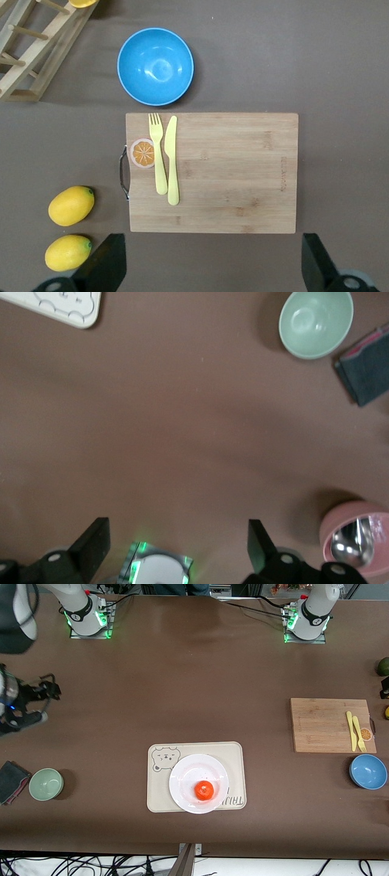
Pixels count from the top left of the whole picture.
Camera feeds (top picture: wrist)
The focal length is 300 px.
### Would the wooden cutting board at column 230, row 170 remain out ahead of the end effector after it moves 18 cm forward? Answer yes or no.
yes

